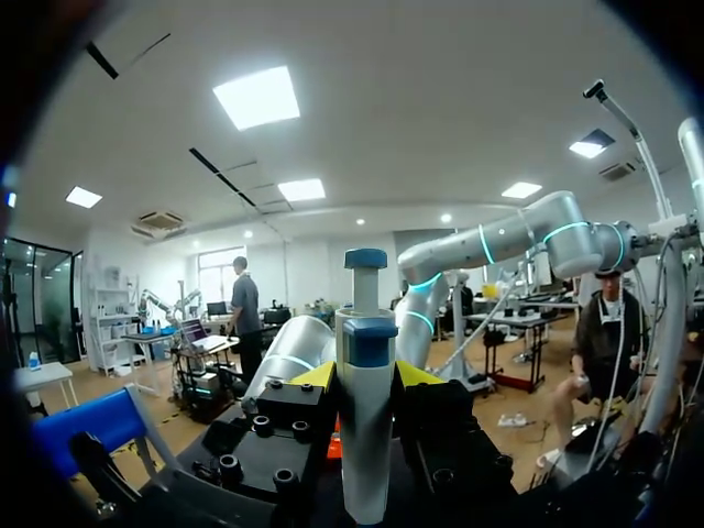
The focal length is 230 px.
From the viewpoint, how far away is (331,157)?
2390 mm

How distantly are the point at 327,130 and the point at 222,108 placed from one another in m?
1.003

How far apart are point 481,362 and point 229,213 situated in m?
4.577

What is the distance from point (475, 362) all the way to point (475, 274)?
130.67 inches

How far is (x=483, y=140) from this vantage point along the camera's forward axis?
2048 mm

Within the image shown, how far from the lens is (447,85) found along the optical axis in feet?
4.277

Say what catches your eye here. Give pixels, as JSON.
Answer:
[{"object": "pipette", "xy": [365, 430]}]

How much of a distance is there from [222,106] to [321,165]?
146.6cm

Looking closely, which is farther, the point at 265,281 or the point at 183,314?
the point at 265,281

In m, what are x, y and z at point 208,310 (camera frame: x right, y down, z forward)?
(-3.902, 0.892, 4.918)

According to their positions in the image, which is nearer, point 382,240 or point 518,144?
point 518,144

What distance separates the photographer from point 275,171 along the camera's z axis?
2.452 meters

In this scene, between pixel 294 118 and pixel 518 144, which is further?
pixel 518 144

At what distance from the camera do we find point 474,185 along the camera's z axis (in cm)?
330.1

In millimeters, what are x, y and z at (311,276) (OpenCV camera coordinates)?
(-1163, 29, 5217)

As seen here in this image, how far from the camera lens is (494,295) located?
13.502 feet

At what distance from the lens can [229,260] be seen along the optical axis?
5275 millimetres

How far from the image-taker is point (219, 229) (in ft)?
12.148
